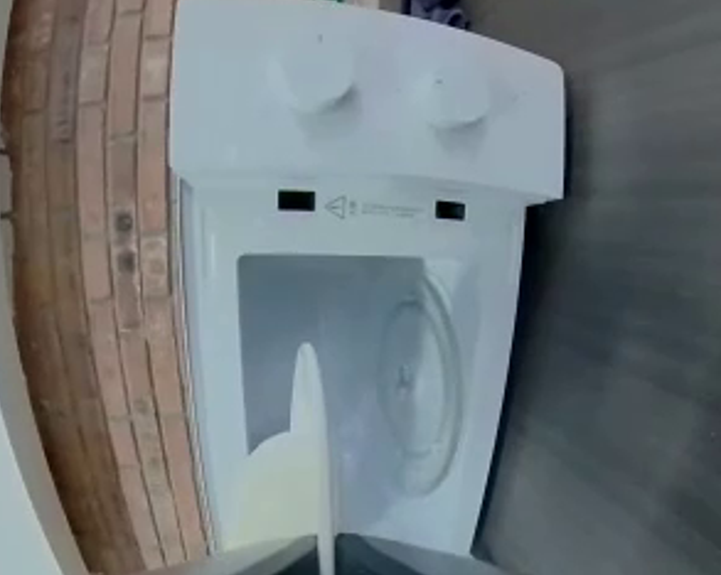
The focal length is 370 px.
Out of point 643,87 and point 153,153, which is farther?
point 153,153

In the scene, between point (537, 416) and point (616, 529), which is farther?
point (537, 416)

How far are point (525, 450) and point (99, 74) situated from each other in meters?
0.857

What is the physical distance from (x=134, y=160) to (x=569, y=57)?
66.4 centimetres

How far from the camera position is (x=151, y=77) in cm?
59.5

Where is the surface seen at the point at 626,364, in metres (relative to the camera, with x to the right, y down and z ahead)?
(0.164, 0.042, 0.200)

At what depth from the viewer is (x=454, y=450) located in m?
0.293

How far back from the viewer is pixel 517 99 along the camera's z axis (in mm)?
220

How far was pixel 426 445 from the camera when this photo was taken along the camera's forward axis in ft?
1.095

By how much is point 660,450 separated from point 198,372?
0.924 feet

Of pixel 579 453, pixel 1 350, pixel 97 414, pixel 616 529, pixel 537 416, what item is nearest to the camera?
pixel 616 529

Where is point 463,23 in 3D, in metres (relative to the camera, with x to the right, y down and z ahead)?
(0.109, -0.282, 0.361)

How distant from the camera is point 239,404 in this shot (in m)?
0.226

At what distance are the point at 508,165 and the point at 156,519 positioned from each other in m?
0.949

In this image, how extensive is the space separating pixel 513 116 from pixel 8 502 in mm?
950

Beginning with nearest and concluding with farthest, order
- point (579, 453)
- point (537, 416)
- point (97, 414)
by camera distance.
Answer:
point (579, 453)
point (537, 416)
point (97, 414)

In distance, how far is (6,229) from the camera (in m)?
0.531

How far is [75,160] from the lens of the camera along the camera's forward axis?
573 mm

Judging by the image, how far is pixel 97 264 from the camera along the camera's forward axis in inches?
23.84

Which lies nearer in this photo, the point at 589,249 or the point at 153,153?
the point at 589,249

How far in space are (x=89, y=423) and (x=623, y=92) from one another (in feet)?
3.043

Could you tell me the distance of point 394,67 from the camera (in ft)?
0.637

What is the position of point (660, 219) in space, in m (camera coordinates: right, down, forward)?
(0.170, -0.044, 0.185)
